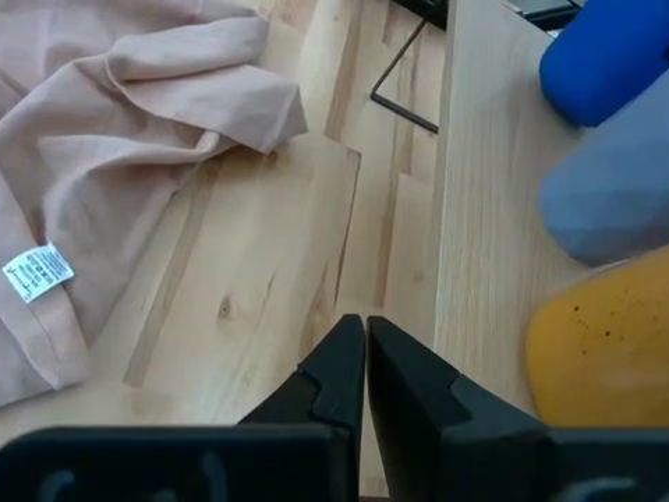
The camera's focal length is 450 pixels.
How far into the scene is the spot at <317, 29>, counting from the camera? Use a full sentence.
=> Seen from the camera, the spot at <317, 29> lies at a depth of 50.3 cm.
Any idea how far the spot at <498, 294> is from the pink cloth at <43, 181>? Use a full sentence.
=> Taking depth into account, the spot at <498, 294> and the pink cloth at <43, 181> are 28.8 cm apart.
Which has more distance from the camera: the spot at <512, 229> or the spot at <322, 289>? Use a full sentence.
=> Between the spot at <512, 229> and the spot at <322, 289>, the one that lies farther from the camera is the spot at <322, 289>.
How far is the pink cloth at <43, 181> from where the picture was taken? Use a full sentence.
=> The distance from the camera to the pink cloth at <43, 181> is 28.7 cm.
